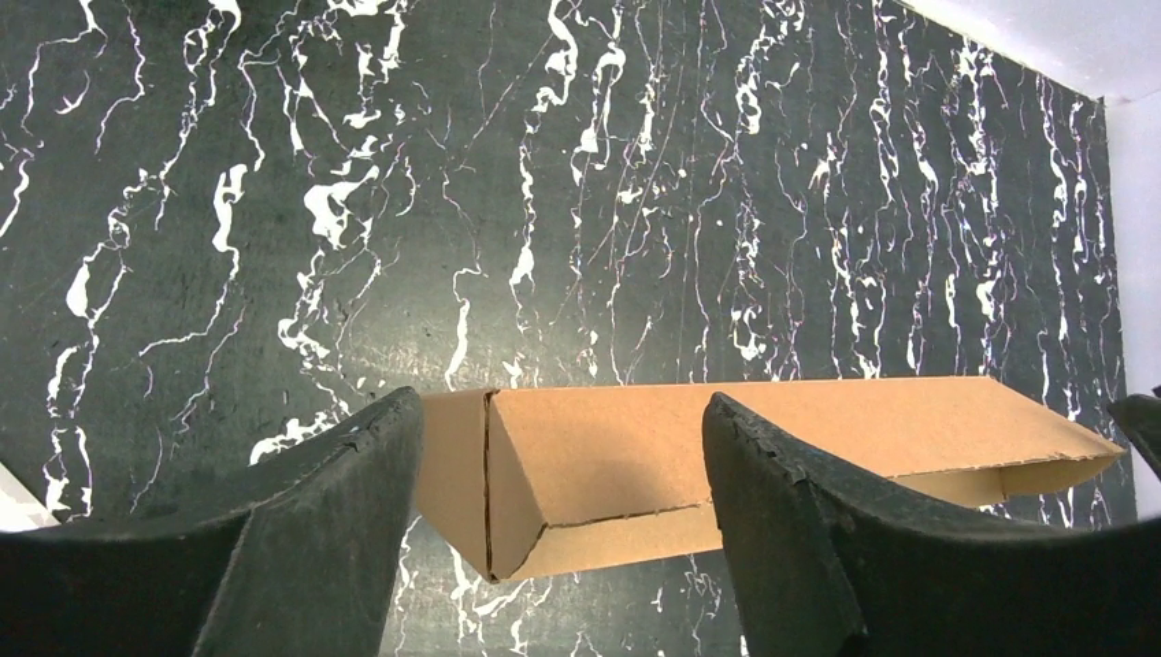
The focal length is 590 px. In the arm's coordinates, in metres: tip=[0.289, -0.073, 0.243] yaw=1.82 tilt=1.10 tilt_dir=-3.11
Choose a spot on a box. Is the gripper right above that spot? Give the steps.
Box: at (562, 489)
Spot straight below the gripper: (516, 410)
Offset right in the image ≈ 0.005 m
Offset up in the image ≈ -0.022 m
Image right, in the arm's axes = (cos(yaw), sin(yaw)) = (cos(1.82), sin(1.82)) = (-0.247, 0.969)
Image up, in the arm's axes = (-sin(yaw), cos(yaw)) = (-0.969, -0.247)
Move = offset right × image right + offset up × image up = 0.005 × (-0.247, 0.969) + (-0.022) × (-0.969, -0.247) = (0.020, 0.010) m
Goal = tip + move = (0.289, -0.073) + (0.020, 0.010) = (0.309, -0.063) m
Length of the move = √(0.020² + 0.010²) = 0.022 m
Lined up (within 0.02 m)? 0.022 ≥ 0.02, so no
